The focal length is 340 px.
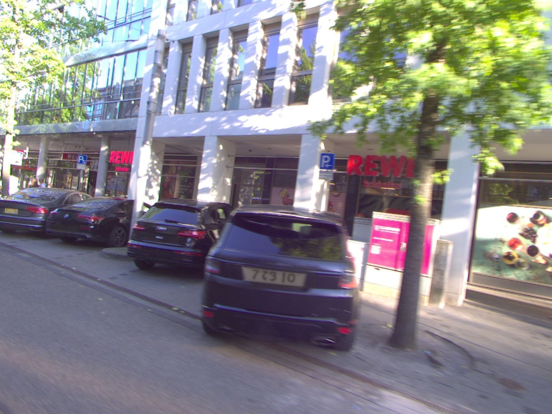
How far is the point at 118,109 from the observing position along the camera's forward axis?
1557 centimetres

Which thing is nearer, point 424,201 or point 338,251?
point 338,251

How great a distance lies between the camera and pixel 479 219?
10.4 metres

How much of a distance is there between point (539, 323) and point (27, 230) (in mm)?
13066

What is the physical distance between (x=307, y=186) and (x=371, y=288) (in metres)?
3.35

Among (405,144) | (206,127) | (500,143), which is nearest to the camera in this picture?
(500,143)

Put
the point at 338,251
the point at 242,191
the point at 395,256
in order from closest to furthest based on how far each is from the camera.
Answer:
the point at 338,251 < the point at 395,256 < the point at 242,191

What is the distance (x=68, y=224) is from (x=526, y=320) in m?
11.2

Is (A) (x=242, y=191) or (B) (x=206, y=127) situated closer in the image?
(B) (x=206, y=127)

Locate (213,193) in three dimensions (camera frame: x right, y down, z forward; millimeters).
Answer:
(-2152, -447, 11938)

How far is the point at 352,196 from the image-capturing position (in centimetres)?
1279

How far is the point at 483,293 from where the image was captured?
9289mm

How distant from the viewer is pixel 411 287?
184 inches

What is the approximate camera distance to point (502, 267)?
9.94 meters

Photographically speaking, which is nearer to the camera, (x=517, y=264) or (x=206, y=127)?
(x=517, y=264)

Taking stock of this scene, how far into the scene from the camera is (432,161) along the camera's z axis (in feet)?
15.4

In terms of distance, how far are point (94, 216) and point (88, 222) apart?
21 cm

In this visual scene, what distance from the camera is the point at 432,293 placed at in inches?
278

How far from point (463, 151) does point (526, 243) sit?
4402 millimetres

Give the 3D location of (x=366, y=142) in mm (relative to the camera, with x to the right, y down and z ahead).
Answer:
(1484, -1012, 5537)

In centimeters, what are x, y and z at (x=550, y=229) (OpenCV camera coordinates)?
(783, 62, 935)

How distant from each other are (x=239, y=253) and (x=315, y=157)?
634 centimetres

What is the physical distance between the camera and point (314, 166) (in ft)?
31.3
